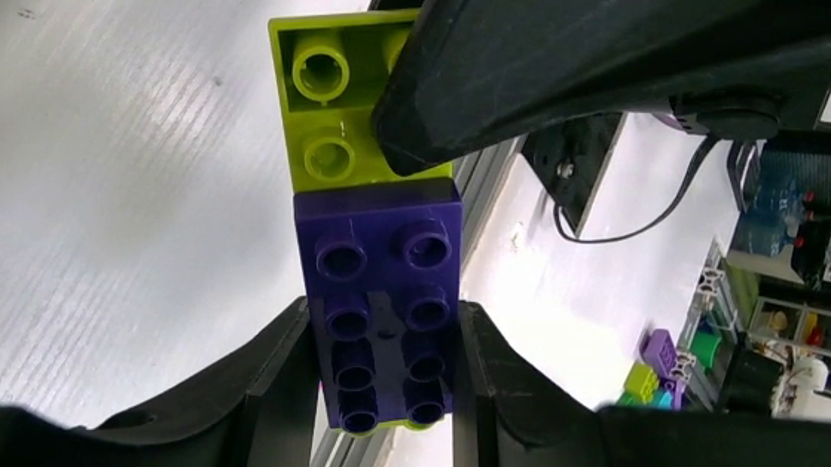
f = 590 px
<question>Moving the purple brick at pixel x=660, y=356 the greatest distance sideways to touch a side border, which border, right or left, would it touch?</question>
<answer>Left.</answer>
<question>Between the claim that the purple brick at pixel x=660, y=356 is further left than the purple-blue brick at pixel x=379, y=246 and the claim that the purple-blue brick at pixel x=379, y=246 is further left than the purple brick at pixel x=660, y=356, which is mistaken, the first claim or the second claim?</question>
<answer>The first claim.</answer>
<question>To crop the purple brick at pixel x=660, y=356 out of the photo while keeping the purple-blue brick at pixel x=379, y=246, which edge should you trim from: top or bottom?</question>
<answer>Bottom.</answer>
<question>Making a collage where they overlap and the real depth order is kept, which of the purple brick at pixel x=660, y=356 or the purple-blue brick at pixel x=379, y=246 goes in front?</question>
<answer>The purple-blue brick.</answer>
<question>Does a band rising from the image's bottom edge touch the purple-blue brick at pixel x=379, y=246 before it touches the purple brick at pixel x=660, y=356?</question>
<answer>No.</answer>
